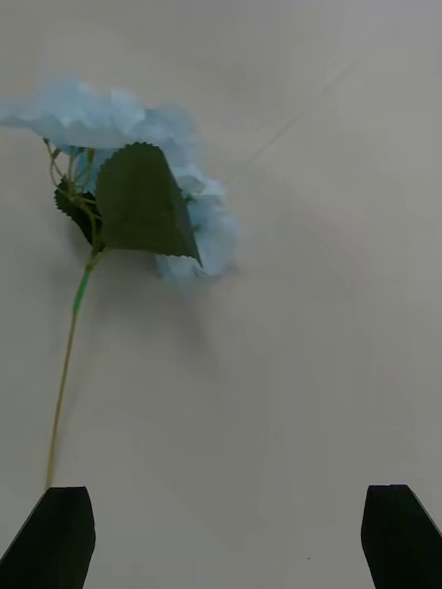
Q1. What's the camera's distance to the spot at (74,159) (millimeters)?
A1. Approximately 254 mm.

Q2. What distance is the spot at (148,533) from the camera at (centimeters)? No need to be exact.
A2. It's 28 cm away.

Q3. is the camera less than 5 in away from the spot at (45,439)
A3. nope

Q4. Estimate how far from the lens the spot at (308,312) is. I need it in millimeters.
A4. 303 mm, roughly.

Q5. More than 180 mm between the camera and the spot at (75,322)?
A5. yep

